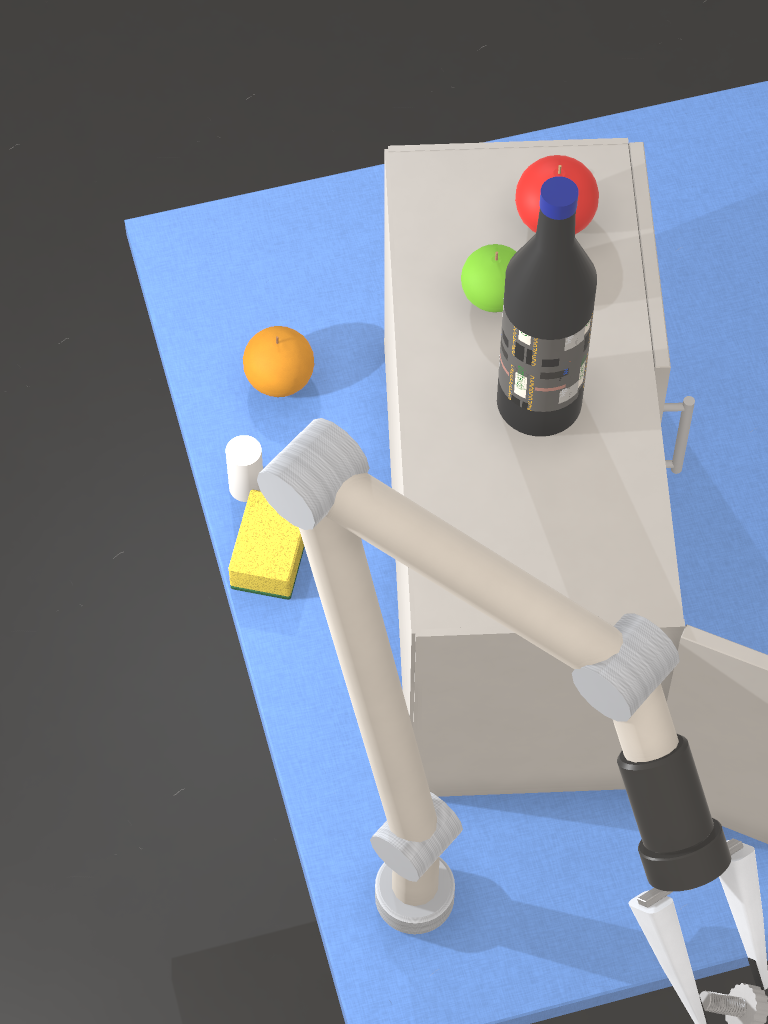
- For this image, is the camera closer to the bolt at column 738, row 1004 or not, when compared with the surface at column 410, row 924? Answer yes or no.
= yes
- Which of the two, the cylinder at column 243, row 466 or the bottle at column 547, row 320, is further from the camera?
= cylinder
- How far are the sponge at column 265, row 551 and the bottle at column 547, row 320 from each other? I need it in meters. No need to be exact. Just the number.
= 0.5
- What's the camera's distance to the surface at column 281, row 528? I need it in meters. No need to be exact. Just the number.
= 2.5
